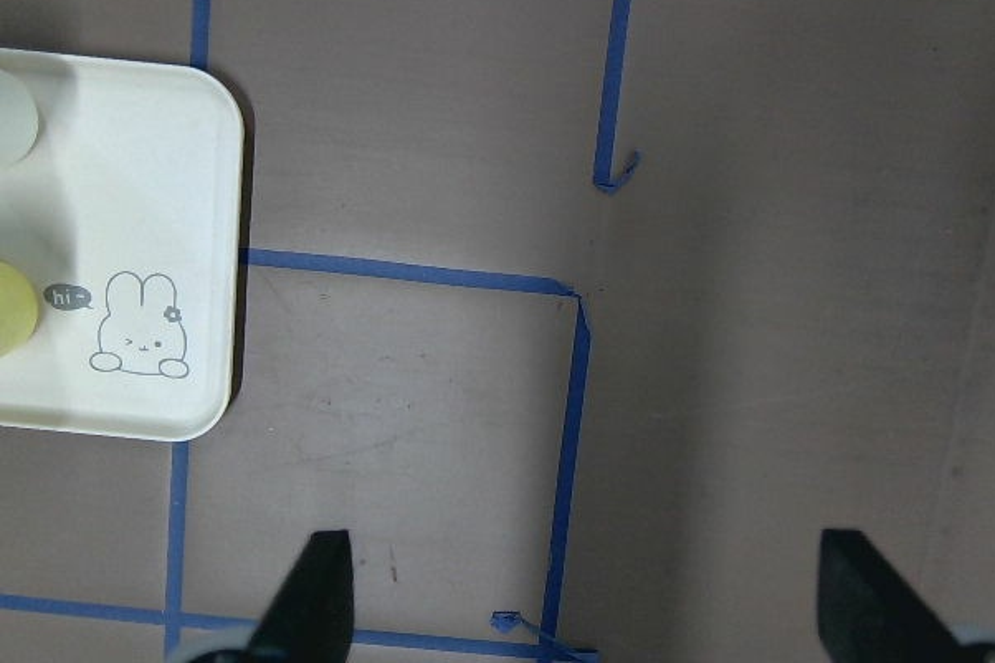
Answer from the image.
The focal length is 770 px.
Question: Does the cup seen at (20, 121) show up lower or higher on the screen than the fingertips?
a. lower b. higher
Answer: b

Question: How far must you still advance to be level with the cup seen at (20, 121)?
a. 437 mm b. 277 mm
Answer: b

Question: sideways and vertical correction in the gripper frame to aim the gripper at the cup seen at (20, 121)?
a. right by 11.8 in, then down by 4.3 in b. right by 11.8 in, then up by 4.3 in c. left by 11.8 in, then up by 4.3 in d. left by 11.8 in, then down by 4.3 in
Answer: c

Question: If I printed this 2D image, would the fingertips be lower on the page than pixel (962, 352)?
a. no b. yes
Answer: b

